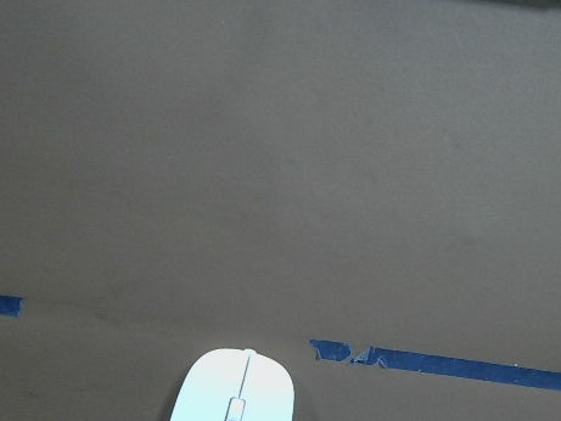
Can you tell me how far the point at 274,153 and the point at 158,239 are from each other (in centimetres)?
7.0

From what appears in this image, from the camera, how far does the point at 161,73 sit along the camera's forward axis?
0.28 meters

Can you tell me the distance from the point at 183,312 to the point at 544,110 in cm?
20.7

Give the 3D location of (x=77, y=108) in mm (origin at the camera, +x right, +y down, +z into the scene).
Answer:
(-97, -49, 277)

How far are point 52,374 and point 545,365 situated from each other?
25.0 centimetres

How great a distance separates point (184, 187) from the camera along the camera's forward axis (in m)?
0.28

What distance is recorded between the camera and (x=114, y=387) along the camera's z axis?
290 millimetres

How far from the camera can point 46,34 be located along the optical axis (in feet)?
0.90

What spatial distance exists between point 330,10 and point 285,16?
2.2 cm

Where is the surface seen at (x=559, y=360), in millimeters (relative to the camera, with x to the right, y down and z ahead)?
(146, 79, 288)

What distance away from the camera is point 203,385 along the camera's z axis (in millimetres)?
275

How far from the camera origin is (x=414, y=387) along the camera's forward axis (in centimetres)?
29.0

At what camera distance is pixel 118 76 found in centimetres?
27.5

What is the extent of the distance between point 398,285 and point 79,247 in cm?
15.8

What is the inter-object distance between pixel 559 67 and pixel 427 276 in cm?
12.4

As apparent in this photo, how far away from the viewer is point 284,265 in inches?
11.18

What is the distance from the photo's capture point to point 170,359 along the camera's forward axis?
289 mm

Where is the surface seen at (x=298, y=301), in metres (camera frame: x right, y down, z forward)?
(0.009, 0.046, 0.286)
